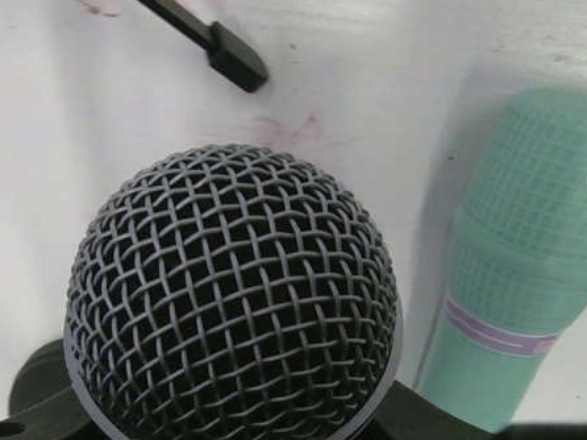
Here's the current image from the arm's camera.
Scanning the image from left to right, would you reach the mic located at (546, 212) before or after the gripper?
after
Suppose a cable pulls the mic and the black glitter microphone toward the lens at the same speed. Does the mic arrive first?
no
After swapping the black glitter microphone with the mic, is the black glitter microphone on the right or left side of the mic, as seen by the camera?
right
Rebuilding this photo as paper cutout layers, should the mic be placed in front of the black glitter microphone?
no
